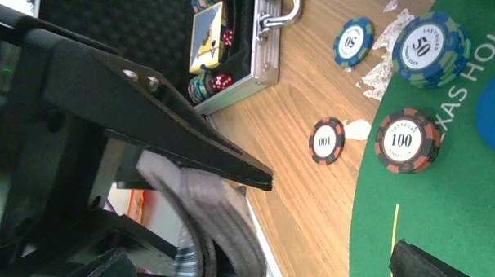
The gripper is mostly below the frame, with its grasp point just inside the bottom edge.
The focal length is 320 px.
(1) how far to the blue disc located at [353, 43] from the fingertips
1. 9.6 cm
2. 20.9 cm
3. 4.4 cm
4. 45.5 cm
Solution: 2. 20.9 cm
